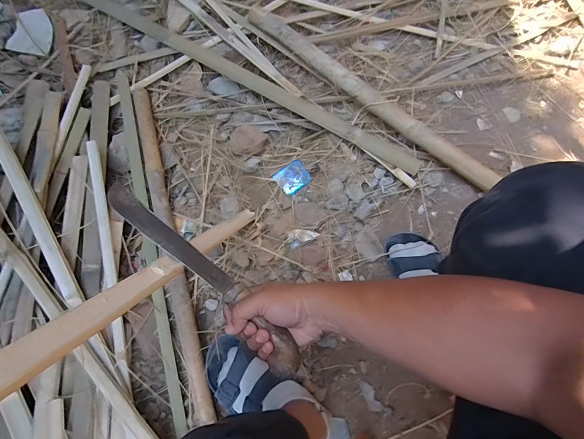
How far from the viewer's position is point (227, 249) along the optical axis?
26.88 inches

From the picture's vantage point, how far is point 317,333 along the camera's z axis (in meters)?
0.40

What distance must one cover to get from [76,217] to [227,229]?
13.49 inches

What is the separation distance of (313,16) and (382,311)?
74.8 centimetres

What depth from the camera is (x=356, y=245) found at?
27.96 inches

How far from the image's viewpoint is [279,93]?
724mm

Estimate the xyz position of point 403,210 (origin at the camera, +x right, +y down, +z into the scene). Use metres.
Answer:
(0.247, -0.019, 0.728)

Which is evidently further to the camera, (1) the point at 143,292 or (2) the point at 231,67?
(2) the point at 231,67

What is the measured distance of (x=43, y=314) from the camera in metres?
0.63

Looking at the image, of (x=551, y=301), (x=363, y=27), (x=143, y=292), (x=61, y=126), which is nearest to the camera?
(x=551, y=301)

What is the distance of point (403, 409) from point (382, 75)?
2.360 ft

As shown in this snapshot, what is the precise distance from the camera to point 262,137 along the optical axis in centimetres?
74.6

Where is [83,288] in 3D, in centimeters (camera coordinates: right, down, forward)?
(-40.0, 13.2, 62.9)

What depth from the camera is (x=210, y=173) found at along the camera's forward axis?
0.75 meters

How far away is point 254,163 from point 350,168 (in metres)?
0.22

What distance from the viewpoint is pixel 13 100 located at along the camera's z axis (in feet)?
2.43

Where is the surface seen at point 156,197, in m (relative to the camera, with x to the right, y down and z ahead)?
(-0.286, -0.046, 0.691)

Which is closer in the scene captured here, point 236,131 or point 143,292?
point 143,292

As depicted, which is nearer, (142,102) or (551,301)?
(551,301)

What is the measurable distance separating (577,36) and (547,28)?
69 mm

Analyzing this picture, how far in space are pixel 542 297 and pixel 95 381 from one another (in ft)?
2.26

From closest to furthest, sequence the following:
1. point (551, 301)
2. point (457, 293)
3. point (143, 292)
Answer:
point (551, 301)
point (457, 293)
point (143, 292)

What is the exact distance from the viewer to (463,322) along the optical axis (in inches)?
10.46
